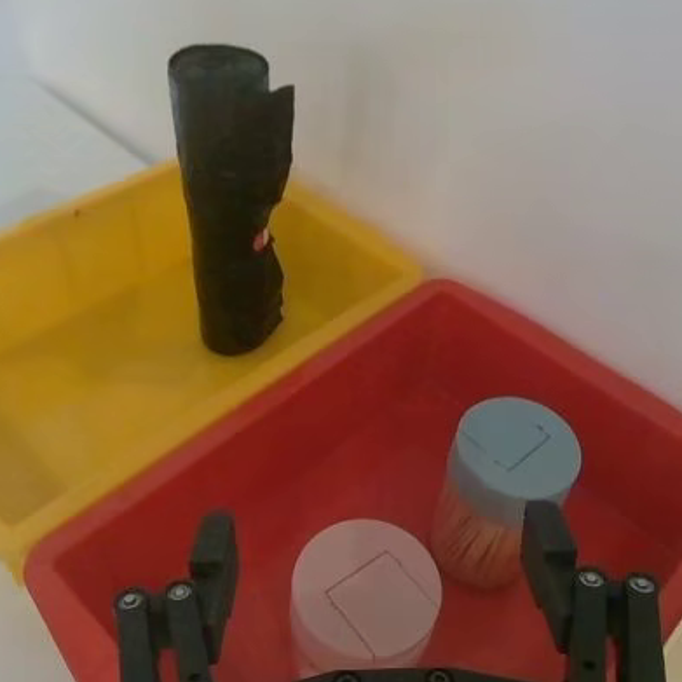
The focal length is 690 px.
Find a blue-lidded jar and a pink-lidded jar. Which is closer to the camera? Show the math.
Blue-lidded jar: at (508, 491), depth ≈ 25.5 cm
Pink-lidded jar: at (365, 607), depth ≈ 22.0 cm
Comparison: 22.0 < 25.5
Closer to the camera: pink-lidded jar
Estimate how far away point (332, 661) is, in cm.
21.6
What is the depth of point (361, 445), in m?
0.36
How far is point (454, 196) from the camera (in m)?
0.35
